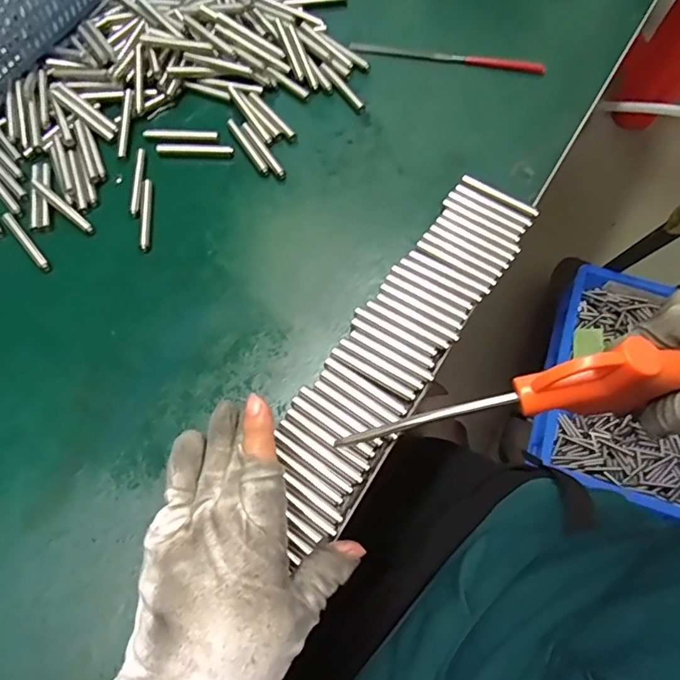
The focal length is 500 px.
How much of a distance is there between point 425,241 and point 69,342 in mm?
249

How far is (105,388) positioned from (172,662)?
0.171 metres

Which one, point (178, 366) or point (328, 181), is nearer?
point (178, 366)

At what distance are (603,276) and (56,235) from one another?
37.35 inches

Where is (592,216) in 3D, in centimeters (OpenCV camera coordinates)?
(73.6, -36.0, 146.5)

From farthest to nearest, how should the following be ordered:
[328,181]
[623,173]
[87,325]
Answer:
[623,173], [328,181], [87,325]

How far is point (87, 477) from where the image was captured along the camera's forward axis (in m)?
0.297

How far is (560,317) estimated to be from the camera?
98.7 centimetres

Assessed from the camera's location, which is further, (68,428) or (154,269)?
(154,269)

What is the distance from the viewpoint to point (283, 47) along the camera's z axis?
1.358 ft

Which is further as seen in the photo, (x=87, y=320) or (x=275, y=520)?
(x=87, y=320)

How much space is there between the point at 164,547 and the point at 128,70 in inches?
14.30

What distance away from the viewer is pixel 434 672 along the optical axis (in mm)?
335

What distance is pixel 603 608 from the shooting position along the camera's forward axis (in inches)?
9.43

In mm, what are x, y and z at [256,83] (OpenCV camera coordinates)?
(-67, -207, 406)

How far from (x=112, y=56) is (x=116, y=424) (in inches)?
11.72

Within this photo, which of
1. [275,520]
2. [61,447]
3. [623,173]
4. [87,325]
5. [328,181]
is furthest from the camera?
[623,173]

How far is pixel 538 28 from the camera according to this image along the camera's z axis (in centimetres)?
46.6

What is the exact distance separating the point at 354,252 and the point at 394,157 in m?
0.091

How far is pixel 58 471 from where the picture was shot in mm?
300

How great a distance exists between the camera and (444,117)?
0.396 meters

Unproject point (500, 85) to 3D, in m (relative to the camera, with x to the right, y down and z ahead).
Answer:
(0.130, -0.207, 0.408)

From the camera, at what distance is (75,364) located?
32.8 cm
